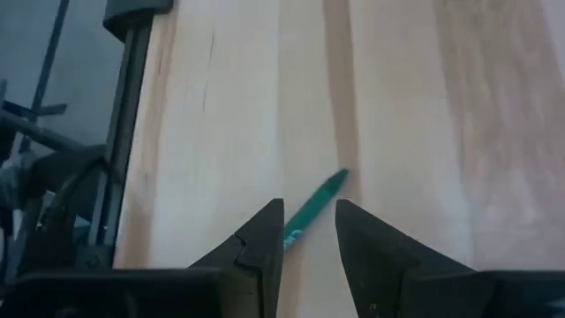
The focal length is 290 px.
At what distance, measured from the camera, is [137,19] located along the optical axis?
211 mm

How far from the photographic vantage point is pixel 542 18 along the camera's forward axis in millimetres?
134

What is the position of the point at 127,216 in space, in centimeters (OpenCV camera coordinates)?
(-9.1, 3.3, 16.7)

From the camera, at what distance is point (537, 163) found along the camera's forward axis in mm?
119

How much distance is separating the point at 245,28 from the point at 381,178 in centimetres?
12.4

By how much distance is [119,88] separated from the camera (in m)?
0.196

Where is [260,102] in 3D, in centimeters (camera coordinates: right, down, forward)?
(-1.3, -3.4, 16.3)

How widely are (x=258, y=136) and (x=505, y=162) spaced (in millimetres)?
116

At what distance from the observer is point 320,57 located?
0.526ft

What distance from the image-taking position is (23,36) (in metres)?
1.633

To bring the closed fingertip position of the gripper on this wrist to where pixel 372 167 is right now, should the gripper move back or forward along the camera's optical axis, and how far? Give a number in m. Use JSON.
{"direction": "forward", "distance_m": 0.027}

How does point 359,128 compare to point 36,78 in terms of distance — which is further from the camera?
point 36,78

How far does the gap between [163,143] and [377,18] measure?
14.3cm

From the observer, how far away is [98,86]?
0.206m

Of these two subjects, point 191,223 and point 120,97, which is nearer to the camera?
point 191,223

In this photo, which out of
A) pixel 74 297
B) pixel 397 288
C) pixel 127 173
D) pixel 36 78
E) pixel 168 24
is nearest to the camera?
pixel 74 297

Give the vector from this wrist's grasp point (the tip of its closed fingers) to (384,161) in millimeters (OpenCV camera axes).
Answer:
(38, -18, 27)

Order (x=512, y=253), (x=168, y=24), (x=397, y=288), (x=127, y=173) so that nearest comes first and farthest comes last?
(x=397, y=288) → (x=512, y=253) → (x=127, y=173) → (x=168, y=24)

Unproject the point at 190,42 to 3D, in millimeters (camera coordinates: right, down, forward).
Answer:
(-62, -79, 190)

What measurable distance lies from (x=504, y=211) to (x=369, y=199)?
0.054 metres

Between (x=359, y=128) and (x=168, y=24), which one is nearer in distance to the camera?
(x=359, y=128)

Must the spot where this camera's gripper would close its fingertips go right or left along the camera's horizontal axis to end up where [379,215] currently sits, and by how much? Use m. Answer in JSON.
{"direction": "right", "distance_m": 0.033}

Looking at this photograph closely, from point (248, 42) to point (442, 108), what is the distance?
0.380 feet

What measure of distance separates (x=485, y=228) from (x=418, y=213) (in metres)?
0.026

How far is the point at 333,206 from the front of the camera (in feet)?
0.450

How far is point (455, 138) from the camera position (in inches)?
5.12

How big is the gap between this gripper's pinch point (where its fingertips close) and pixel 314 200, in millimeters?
29
